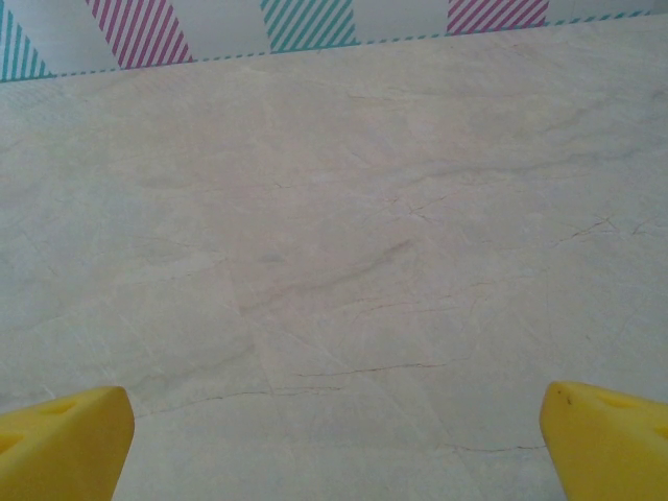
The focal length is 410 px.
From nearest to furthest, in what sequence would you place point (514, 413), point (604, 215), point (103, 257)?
point (514, 413), point (604, 215), point (103, 257)

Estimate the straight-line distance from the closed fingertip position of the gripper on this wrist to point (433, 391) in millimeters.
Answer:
86

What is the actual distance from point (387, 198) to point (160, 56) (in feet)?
1.10

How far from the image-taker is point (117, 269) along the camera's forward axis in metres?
0.24

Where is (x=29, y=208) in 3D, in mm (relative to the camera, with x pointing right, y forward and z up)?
(-212, 288, 31)

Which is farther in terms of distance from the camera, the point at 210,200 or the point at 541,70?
the point at 541,70

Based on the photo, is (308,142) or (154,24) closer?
(308,142)

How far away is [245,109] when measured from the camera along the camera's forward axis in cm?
33.3

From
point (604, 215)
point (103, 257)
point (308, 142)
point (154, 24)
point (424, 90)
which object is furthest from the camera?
point (154, 24)

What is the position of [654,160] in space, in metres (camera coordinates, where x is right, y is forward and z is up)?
(0.186, 0.232, 0.052)

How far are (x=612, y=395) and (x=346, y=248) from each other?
0.15 meters

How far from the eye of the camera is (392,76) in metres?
0.33

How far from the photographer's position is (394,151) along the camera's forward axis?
270 millimetres

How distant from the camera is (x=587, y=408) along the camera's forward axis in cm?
7.8

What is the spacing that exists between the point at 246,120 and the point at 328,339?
20.6 centimetres

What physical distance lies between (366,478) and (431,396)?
1.58 inches

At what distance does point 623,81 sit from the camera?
11.20 inches

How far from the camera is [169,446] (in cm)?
16.6

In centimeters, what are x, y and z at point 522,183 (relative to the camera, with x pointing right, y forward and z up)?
(11.1, 23.5, 4.0)

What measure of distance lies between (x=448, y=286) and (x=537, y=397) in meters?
0.06

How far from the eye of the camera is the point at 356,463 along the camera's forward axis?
153mm

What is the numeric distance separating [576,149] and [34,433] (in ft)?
0.93

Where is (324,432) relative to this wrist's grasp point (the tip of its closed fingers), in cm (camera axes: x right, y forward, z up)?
(-0.3, 6.9, -3.6)

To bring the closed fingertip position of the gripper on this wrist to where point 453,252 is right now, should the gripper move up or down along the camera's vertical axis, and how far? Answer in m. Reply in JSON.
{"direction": "up", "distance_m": 0.035}

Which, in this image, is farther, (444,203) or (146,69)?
(146,69)

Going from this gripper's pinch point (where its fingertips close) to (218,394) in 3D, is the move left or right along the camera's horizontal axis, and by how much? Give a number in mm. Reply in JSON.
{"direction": "left", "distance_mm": 50}

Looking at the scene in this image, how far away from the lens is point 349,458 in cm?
15.4
